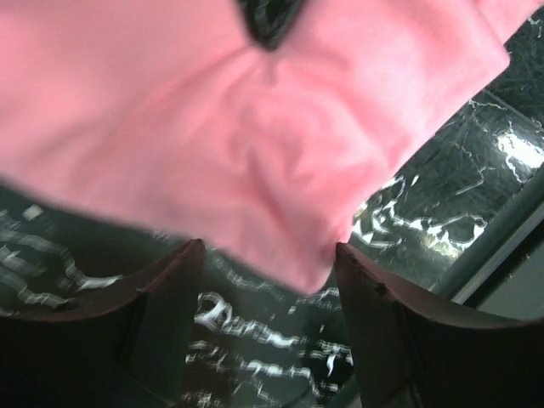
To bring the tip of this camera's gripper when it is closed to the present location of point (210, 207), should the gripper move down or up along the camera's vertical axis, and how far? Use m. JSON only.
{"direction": "up", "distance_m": 0.019}

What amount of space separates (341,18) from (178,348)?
0.446 ft

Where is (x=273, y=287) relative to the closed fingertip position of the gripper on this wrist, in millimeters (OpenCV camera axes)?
(2, 36, 78)

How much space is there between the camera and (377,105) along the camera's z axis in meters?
0.141

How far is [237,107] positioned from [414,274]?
16.8cm

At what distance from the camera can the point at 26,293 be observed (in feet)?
0.722

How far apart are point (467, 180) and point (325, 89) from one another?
0.118m

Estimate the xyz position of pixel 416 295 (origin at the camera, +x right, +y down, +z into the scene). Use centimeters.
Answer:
(3.7, 2.3, 8.6)

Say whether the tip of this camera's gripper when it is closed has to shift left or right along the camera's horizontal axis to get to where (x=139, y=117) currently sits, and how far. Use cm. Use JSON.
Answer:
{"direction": "left", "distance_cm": 5.7}

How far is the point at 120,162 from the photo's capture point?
0.148m

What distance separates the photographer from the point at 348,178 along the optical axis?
148 mm

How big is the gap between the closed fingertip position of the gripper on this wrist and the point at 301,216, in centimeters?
2.1

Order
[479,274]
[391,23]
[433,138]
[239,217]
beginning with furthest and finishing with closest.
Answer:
[479,274] > [433,138] > [239,217] > [391,23]

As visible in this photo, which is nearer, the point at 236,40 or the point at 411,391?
the point at 411,391

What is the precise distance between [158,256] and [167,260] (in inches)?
4.20

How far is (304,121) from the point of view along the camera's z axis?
0.142 metres

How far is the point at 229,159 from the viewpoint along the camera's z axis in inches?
5.93

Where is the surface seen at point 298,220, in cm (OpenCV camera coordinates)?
(1.2, 0.6, 15.4)

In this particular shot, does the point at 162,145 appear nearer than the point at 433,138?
Yes

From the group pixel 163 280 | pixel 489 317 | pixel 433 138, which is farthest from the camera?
pixel 433 138

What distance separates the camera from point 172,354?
0.347 feet

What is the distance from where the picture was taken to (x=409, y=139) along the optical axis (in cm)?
14.9

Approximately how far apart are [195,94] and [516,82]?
0.167 metres

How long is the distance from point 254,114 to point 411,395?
0.116 m

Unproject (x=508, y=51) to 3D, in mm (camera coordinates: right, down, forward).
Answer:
(120, -79, 167)

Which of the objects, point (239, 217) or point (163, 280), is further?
point (239, 217)

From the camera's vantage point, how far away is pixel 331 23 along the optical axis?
0.128 metres
